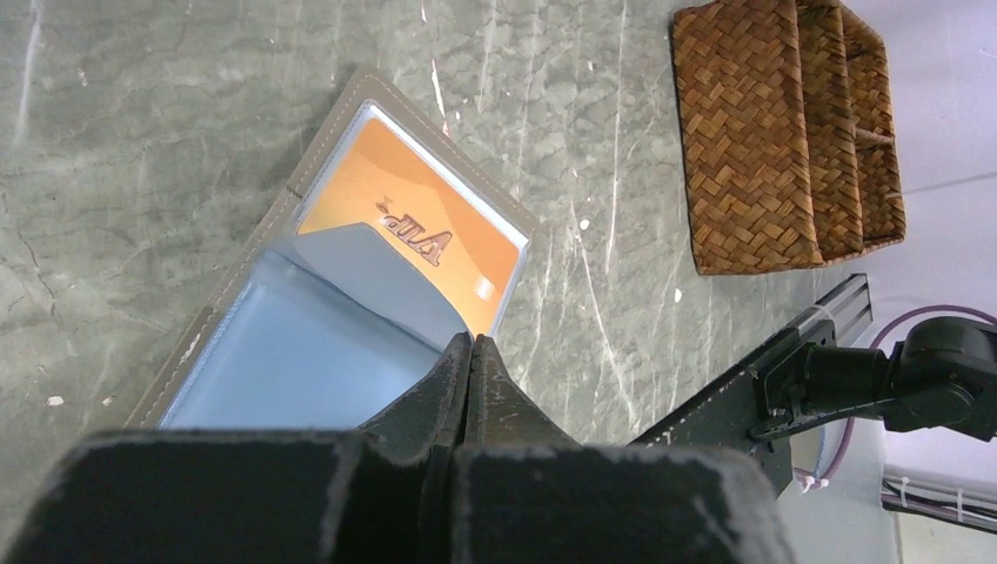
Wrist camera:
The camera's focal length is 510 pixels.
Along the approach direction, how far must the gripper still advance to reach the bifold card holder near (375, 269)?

Approximately 4.2 centimeters.

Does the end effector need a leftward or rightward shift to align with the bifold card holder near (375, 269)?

Left.

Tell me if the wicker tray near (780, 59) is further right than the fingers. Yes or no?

Yes.

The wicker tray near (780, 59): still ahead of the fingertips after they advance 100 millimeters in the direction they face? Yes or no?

Yes.

